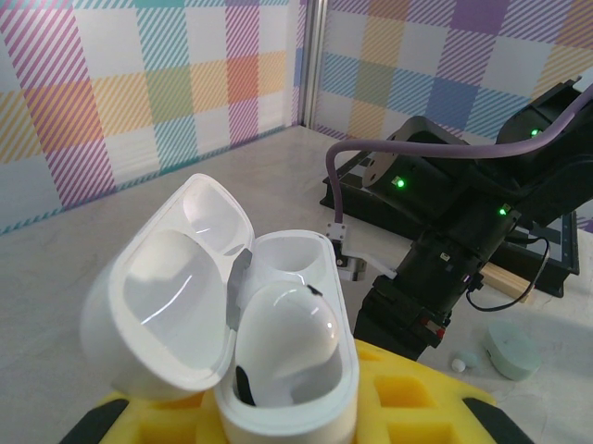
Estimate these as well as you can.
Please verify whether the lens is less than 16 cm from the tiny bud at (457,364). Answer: No
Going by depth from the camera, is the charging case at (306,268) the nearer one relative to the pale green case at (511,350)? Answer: Yes
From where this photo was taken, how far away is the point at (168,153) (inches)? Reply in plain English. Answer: Seen from the camera, the point at (168,153) lies at a depth of 26.4 in.
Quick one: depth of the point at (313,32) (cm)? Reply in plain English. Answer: The point at (313,32) lies at roughly 82.5 cm from the camera.
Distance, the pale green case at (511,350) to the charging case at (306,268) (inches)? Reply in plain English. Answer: The straight-line distance between the pale green case at (511,350) and the charging case at (306,268) is 14.2 in.
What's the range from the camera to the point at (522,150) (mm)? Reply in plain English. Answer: The camera is separated from the point at (522,150) by 231 mm.
